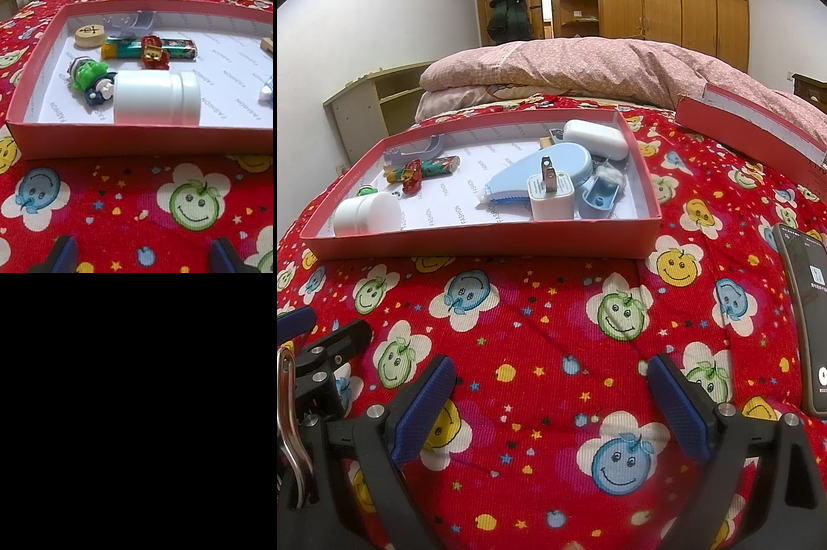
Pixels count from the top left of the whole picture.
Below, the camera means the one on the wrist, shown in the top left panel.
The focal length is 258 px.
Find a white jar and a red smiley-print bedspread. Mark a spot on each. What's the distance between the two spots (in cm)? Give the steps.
White jar: pixel (157, 98), depth ≈ 11.9 cm
Red smiley-print bedspread: pixel (111, 207), depth ≈ 13.1 cm
Difference across the image ≈ 5.8 cm
Depth difference = 13.1 − 11.9 = 1.2 cm
Total distance = √(difference across the image² + depth difference²) = √(5.8² + 1.2²) = 5.9 cm
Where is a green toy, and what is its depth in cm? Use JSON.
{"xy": [90, 75], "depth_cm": 16.1}
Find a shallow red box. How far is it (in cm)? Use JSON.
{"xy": [195, 140], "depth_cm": 12.7}
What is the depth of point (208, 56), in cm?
20.4
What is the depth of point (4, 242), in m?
0.12
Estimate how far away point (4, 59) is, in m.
0.21
